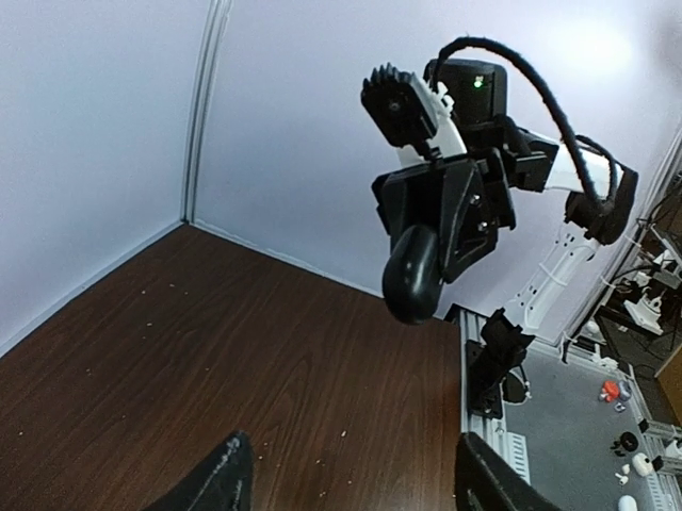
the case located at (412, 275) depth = 17.2 centimetres
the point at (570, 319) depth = 76.5 centimetres
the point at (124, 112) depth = 52.5 centimetres
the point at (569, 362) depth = 75.3 centimetres
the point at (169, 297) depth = 59.7 centimetres
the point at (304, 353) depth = 58.5 centimetres
